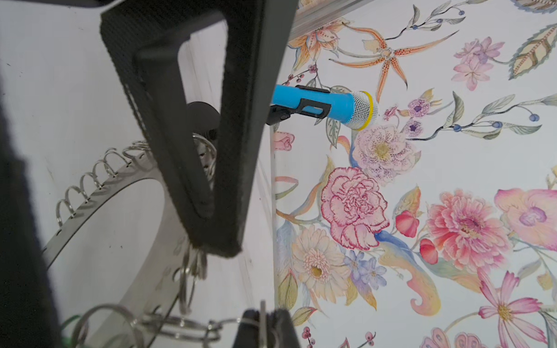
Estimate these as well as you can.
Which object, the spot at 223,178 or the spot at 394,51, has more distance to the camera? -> the spot at 394,51
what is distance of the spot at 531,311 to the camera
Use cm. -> roughly 46.9 centimetres
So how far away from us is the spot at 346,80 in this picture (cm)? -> roughly 69.8 centimetres
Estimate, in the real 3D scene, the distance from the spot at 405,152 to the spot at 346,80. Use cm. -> roughly 20.8 centimetres
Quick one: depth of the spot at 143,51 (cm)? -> roughly 8.7 centimetres
